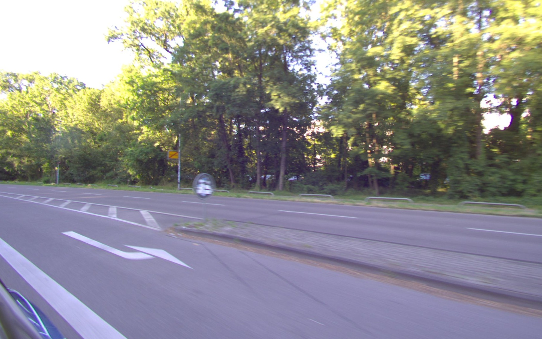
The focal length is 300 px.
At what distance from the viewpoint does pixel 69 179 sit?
1600 inches

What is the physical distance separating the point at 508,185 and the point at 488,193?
81 cm

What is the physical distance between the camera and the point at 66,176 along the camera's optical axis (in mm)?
40332

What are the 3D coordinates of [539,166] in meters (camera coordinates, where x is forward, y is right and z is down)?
(13.06, 11.80, -0.11)

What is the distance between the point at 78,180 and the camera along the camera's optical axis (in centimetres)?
3776

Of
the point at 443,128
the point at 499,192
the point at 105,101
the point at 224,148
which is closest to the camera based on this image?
the point at 499,192

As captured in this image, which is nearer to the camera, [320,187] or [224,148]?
[320,187]

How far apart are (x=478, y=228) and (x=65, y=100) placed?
65344 mm

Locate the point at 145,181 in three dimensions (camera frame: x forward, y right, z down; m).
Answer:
(31.05, -13.02, 1.21)

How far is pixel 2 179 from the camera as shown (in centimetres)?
5544

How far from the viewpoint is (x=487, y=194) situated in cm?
1382

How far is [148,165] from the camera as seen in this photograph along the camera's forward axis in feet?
98.1

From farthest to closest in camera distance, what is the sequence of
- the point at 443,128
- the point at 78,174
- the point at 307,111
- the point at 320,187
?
the point at 78,174 → the point at 307,111 → the point at 320,187 → the point at 443,128

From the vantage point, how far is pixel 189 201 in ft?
51.3

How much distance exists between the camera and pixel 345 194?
19031 millimetres

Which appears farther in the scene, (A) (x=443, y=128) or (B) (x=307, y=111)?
(B) (x=307, y=111)

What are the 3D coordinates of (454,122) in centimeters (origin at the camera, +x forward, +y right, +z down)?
(1350, 832, -207)

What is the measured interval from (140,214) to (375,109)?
10943 millimetres

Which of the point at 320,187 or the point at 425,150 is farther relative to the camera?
the point at 320,187

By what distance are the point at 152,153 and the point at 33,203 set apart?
12870mm

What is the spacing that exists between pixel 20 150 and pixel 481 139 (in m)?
62.0

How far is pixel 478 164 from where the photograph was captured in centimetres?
1431

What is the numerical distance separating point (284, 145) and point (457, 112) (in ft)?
35.1
